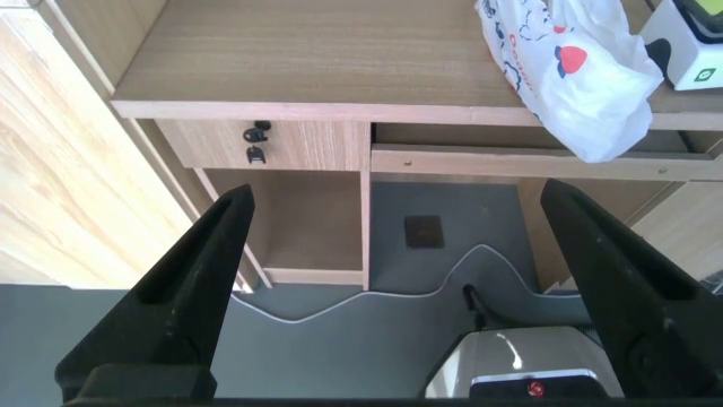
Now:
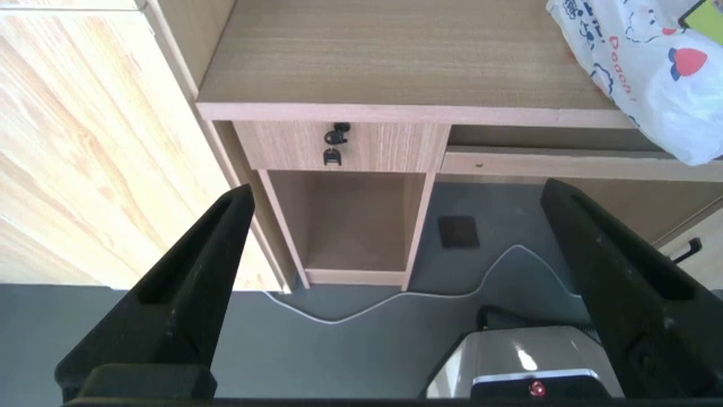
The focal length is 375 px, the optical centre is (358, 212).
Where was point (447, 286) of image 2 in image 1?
[410, 285]
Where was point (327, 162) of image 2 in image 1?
[251, 160]
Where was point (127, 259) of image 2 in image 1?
[78, 258]
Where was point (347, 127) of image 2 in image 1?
[268, 125]
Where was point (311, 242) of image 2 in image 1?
[270, 241]
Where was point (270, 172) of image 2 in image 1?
[207, 170]
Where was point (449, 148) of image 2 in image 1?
[373, 146]
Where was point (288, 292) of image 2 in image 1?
[250, 291]
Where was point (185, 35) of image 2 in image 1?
[97, 34]
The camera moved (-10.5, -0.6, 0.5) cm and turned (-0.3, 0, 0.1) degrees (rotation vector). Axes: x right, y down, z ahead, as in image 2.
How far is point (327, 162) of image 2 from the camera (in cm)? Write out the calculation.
In image 1: (251, 160)
Lens distortion: small
Without the rotation = (251, 160) rotated by (0.3, 0, -0.1) degrees = (251, 158)
Disparity in x = 251 - 327 = -76 px
Pixels from centre = 251 - 358 = -107 px
Depth = (focal length * move right - pixels from centre * move ahead) / disparity = (375 * (-10.5) - (-107) * 0.5) / (-76) = (-3937.5 - (-53.5)) / (-76) = -3884 / (-76) = 51.1 cm
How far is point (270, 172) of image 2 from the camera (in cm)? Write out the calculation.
In image 1: (207, 170)
Lens distortion: small
Without the rotation = (207, 170) rotated by (0.3, 0, -0.1) degrees = (207, 168)
Disparity in x = 207 - 270 = -63 px
Pixels from centre = 207 - 358 = -151 px
Depth = (focal length * move right - pixels from centre * move ahead) / disparity = (375 * (-10.5) - (-151) * 0.5) / (-63) = (-3937.5 - (-75.5)) / (-63) = -3862 / (-63) = 61.3 cm
